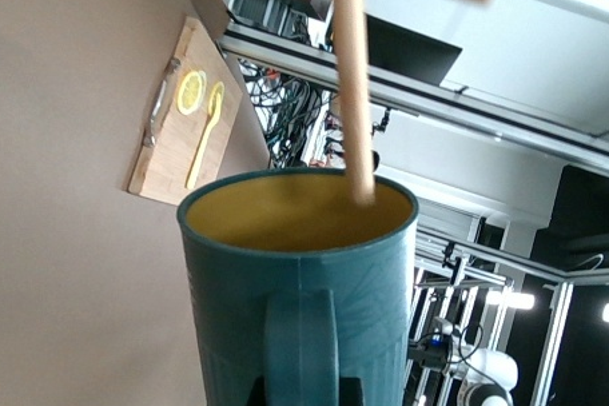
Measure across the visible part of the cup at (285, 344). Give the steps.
Real size ≈ 6.4 cm
Endpoints: (198, 339), (404, 352)
Size in the image = sqrt((404 - 198)^2 + (352 - 339)^2) = 206 px
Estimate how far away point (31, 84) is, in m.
0.41
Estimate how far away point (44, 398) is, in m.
0.59
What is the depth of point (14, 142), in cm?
40.7
